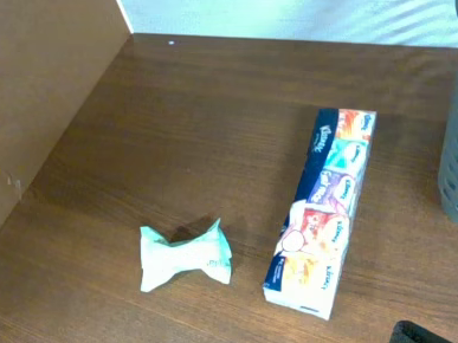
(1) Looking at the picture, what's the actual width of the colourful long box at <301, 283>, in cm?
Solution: The colourful long box at <301, 283>: about 6.7 cm.
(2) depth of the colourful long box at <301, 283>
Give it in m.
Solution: 0.406 m from the camera.
